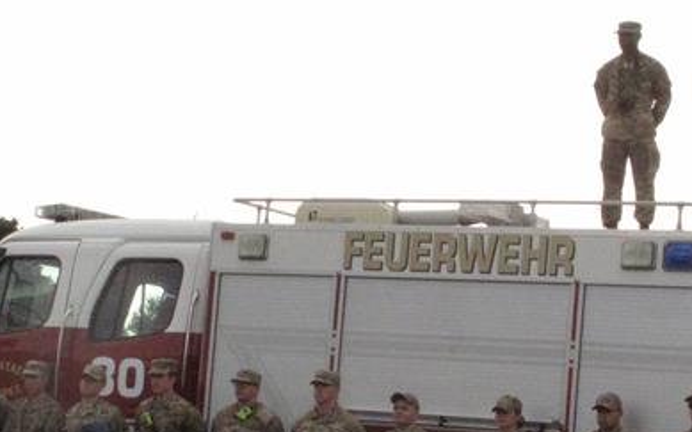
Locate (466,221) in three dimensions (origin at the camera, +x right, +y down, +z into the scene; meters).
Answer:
(0.89, 0.04, 13.76)

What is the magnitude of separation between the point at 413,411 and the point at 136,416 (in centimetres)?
234

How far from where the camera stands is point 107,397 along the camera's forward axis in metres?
14.6

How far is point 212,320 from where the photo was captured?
46.6ft

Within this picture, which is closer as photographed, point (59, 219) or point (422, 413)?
point (422, 413)

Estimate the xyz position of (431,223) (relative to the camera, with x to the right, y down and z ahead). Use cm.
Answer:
(63, 5, 1390)

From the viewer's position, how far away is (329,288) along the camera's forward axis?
1381 centimetres

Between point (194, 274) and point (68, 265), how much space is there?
125 cm

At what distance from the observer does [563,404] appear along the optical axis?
41.9 ft

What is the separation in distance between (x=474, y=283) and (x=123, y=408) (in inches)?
122

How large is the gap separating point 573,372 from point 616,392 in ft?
1.09

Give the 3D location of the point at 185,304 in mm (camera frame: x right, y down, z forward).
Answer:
(-1252, 696, 14618)

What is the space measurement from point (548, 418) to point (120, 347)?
3.74 metres

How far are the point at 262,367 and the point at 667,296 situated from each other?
3190mm

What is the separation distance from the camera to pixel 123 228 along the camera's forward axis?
1534cm

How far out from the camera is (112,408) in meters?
14.0

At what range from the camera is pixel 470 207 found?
13.8m

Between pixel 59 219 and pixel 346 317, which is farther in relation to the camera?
pixel 59 219

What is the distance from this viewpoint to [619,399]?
12.4 meters

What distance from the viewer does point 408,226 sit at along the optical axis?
1371cm
